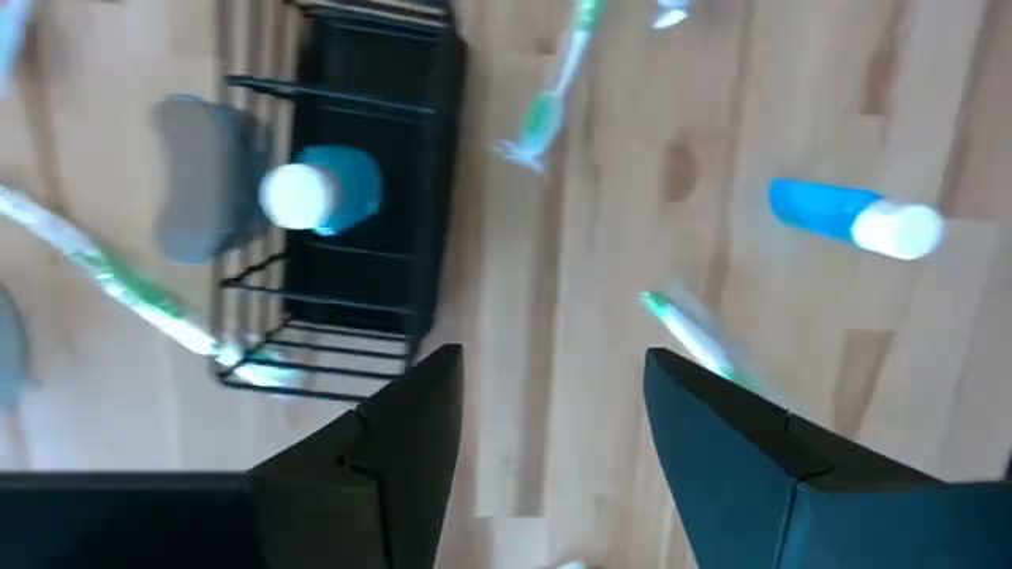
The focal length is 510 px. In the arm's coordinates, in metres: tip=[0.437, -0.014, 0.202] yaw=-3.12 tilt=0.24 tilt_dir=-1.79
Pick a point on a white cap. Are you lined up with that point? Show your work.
White cap: at (897, 229)
Going straight down, the gripper lands at: (509, 285)
Gap right in the image ≈ 0.152 m
Gap up in the image ≈ 0.032 m
Image right, in the arm's axes = (cos(yaw), sin(yaw)) = (cos(-3.12), sin(-3.12)) = (-1.000, -0.022)
Image up, in the arm's axes = (-sin(yaw), cos(yaw)) = (0.022, -1.000)
Move = gap right * image right + gap up * image up = 0.152 * (-1.000, -0.022) + 0.032 * (0.022, -1.000) = (-0.151, -0.035) m
New position = tip + move = (0.437, -0.014) + (-0.151, -0.035) = (0.286, -0.049) m
Distance to move = sqrt((-0.151)^2 + (-0.035)^2) = 0.155 m
Lined up (within 0.02 m)? 0.155 >= 0.02, so no
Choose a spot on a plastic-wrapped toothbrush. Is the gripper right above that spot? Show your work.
Plastic-wrapped toothbrush: at (152, 302)
Going straight down, the gripper lands at: (509, 285)
Gap right in the image ≈ -0.195 m
Gap up in the image ≈ -0.007 m
Image right, in the arm's axes = (cos(yaw), sin(yaw)) = (cos(-3.12), sin(-3.12)) = (-1.000, -0.022)
Image up, in the arm's axes = (-sin(yaw), cos(yaw)) = (0.022, -1.000)
Move = gap right * image right + gap up * image up = -0.195 * (-1.000, -0.022) + (-0.007) * (0.022, -1.000) = (0.195, 0.011) m
New position = tip + move = (0.437, -0.014) + (0.195, 0.011) = (0.632, -0.003) m
Distance to move = sqrt(0.195^2 + 0.011^2) = 0.195 m
Lined up (within 0.02 m)? 0.195 >= 0.02, so no
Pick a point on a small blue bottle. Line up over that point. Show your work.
Small blue bottle: at (321, 192)
Going straight down, the gripper lands at: (509, 285)
Gap right in the image ≈ -0.070 m
Gap up in the image ≈ 0.045 m
Image right, in the arm's axes = (cos(yaw), sin(yaw)) = (cos(-3.12), sin(-3.12)) = (-1.000, -0.022)
Image up, in the arm's axes = (-sin(yaw), cos(yaw)) = (0.022, -1.000)
Move = gap right * image right + gap up * image up = -0.070 * (-1.000, -0.022) + 0.045 * (0.022, -1.000) = (0.071, -0.043) m
New position = tip + move = (0.437, -0.014) + (0.071, -0.043) = (0.508, -0.057) m
Distance to move = sqrt(0.071^2 + (-0.043)^2) = 0.083 m
Lined up before the move (within 0.02 m)? 0.083 >= 0.02, so no
